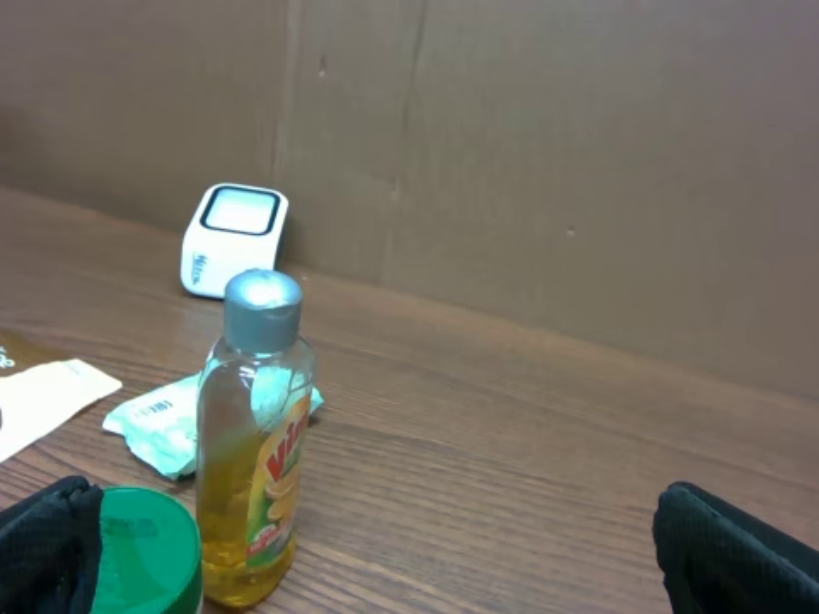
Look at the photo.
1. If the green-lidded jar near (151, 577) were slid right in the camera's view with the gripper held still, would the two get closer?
yes
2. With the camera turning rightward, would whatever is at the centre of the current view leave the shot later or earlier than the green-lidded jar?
later
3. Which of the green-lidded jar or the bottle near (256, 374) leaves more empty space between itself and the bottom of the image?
the bottle
